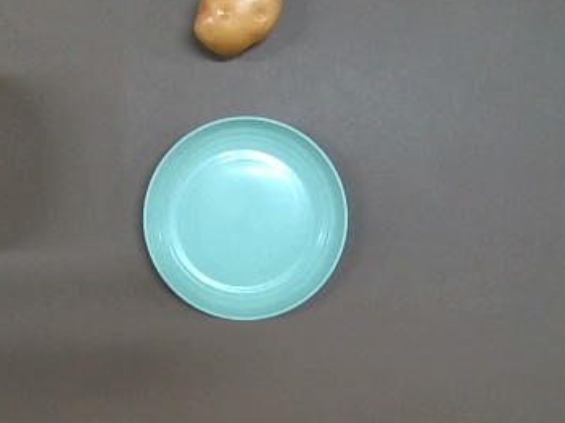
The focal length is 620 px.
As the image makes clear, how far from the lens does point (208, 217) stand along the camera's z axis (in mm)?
616

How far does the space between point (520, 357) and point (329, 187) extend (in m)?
0.273

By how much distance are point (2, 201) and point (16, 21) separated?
178mm

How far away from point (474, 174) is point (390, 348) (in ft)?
0.643

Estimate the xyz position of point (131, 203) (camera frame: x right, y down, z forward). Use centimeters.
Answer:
(-15.3, -0.8, 61.6)

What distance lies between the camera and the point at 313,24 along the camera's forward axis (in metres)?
0.623

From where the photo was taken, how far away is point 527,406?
0.668m

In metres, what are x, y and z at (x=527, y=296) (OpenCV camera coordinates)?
(0.251, 0.089, 0.661)

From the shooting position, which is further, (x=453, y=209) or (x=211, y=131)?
(x=453, y=209)

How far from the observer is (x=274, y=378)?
640mm

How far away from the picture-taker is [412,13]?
2.073ft

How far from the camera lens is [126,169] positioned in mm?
614

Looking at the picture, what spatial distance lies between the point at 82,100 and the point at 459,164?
38.2 cm

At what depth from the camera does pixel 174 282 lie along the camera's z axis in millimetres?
605

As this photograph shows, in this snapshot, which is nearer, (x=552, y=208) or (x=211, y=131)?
(x=211, y=131)

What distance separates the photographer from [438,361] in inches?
25.81

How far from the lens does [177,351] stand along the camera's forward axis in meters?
0.628

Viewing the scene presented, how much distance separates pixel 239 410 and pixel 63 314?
208 mm

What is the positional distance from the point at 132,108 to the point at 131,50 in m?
0.056

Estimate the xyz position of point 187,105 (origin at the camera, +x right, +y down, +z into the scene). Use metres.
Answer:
(-0.095, -0.105, 0.616)

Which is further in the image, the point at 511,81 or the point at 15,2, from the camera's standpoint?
the point at 511,81
